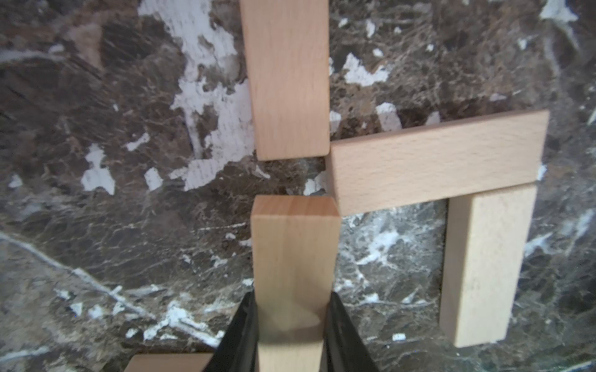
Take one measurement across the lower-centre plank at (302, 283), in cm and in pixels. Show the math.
Actual span ≈ 3.0 cm
Edge pixels: (254, 283), (331, 283)
Span in pixels = 331 - 254 = 77 px
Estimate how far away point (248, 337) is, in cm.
6.8
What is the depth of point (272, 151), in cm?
8.0
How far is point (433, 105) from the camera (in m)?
0.093
